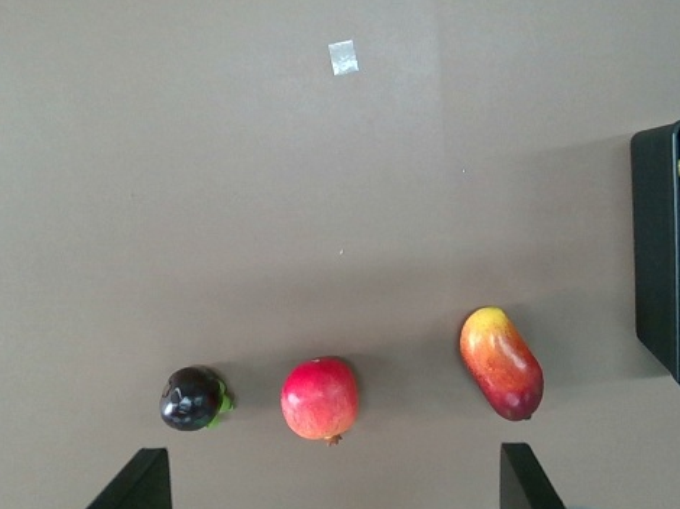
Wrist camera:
Input: Is the small dark fruit at (193, 399) left or right of the robot hand?
Output: left
Input: Would you say the round red crowned fruit at (321, 399) is left or right of the gripper?
Output: left
Input: Give the lateral move that would center the gripper on the oblong red-yellow fruit at (499, 362). [cm]
Output: 13.2 cm right
Input: How much farther forward along the gripper's pointing direction is the oblong red-yellow fruit at (499, 362) than the fingertips in cm?
Output: 37.4 cm
Input: I'd like the distance from the camera to the round red crowned fruit at (321, 399). [cm]
Output: 53.4 cm
Input: How much approach distance remains between the fingertips and the small dark fruit at (193, 399) in cm?
Output: 37.0 cm
